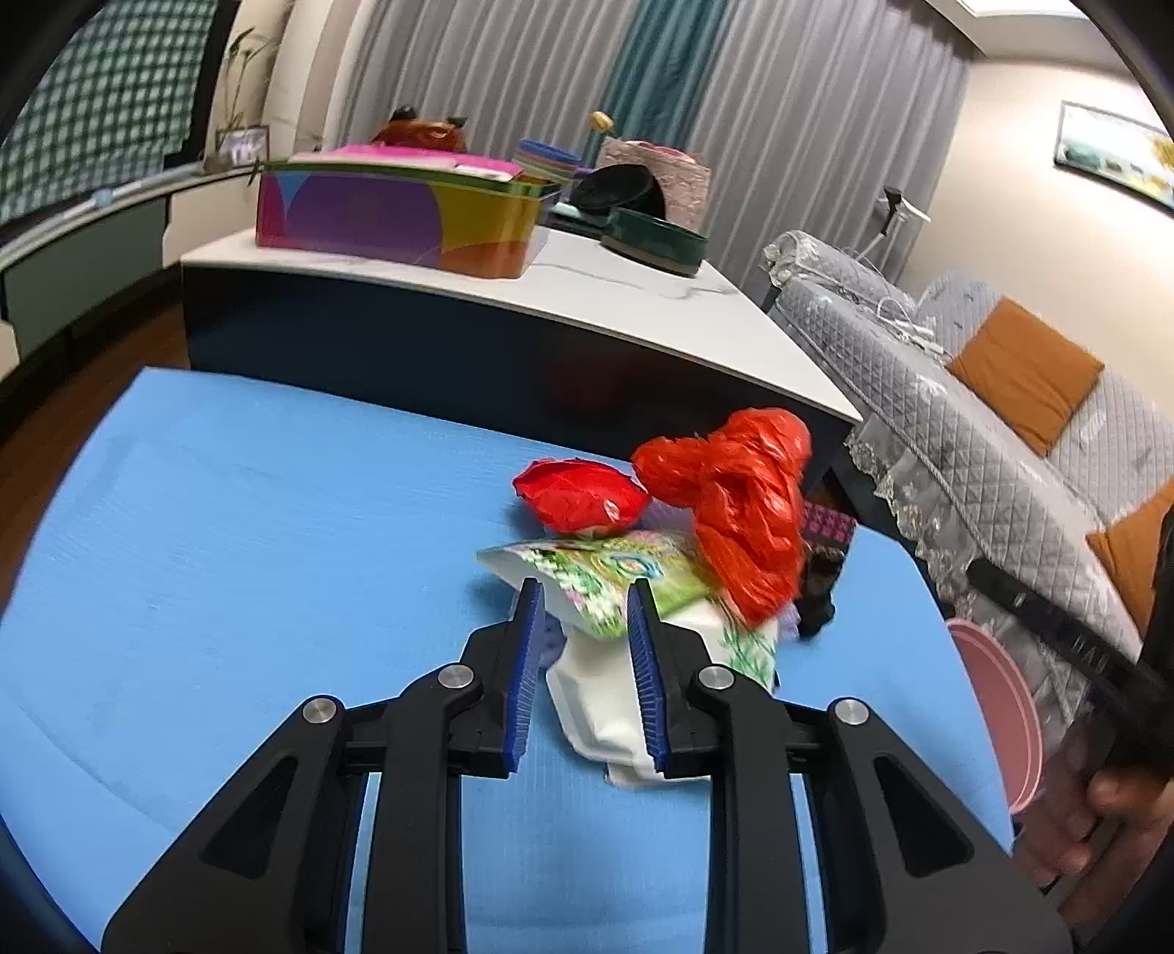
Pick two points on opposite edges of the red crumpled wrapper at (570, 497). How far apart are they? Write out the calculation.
Real span: about 7.4 cm
Opposite edges: (519, 497), (651, 497)
Span in pixels = 651 - 519 = 132 px
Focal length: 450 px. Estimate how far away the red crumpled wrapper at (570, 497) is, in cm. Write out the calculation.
Distance from the camera = focal length * real span / span in pixels = 450 * 7.4 / 132 = 25.2 cm
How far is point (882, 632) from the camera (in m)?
0.28
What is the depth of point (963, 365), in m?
1.08
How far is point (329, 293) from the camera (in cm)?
25.8
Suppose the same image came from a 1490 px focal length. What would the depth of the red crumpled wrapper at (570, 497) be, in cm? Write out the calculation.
Distance from the camera = focal length * real span / span in pixels = 1490 * 7.4 / 132 = 83.5 cm
